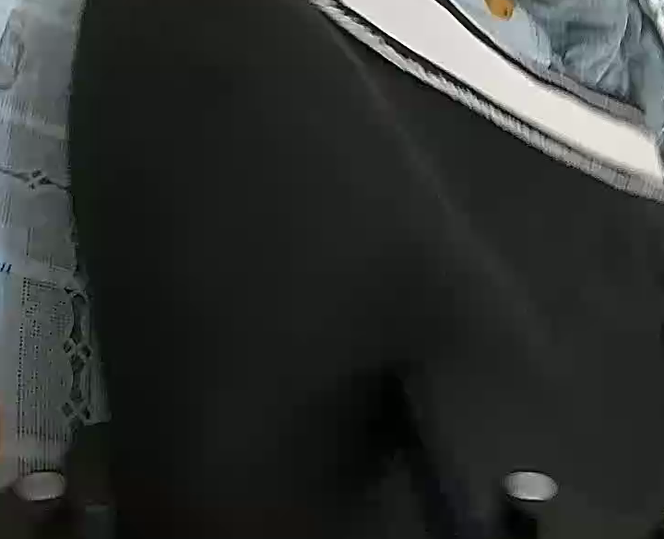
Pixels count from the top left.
### What's the z-distance of the spot at (191,259) from the camera? [mm]
92

### Say how far the spot at (201,289) is from the spot at (281,534). [mm]
44

### Say how far the spot at (125,453) is from the spot at (191,259). [mm]
34

### depth of the spot at (281,534)
[mm]
88

### What's the distance from my viewpoint to the spot at (65,490)? [mm]
75

### How far are the spot at (65,490) and the spot at (266,488) from each other? [mm]
32

